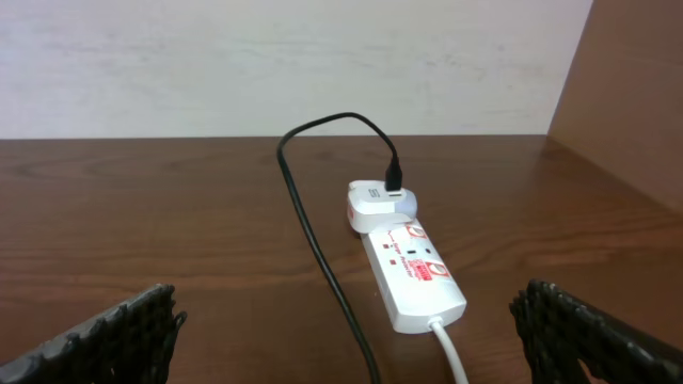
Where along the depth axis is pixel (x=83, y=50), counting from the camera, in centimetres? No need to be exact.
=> That's 49 cm.
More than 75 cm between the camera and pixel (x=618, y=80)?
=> No
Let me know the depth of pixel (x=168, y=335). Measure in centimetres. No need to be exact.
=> Estimated at 9 cm.
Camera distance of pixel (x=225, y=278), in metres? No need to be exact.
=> Pixel (x=225, y=278) sits about 0.32 m away.
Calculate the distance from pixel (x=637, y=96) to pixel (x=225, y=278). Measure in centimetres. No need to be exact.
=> 64 cm or so.
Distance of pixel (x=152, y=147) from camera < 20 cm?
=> No
